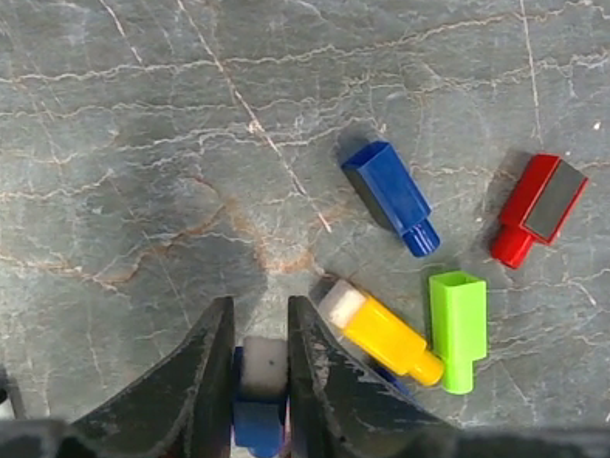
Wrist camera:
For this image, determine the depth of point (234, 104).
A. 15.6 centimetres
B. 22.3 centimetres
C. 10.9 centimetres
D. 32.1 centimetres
A.
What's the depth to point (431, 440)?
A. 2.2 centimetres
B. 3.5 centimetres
B.
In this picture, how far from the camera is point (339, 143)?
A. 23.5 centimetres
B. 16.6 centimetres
B.
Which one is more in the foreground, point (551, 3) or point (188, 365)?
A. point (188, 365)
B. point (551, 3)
A.
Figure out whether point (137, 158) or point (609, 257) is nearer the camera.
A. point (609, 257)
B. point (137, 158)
B.
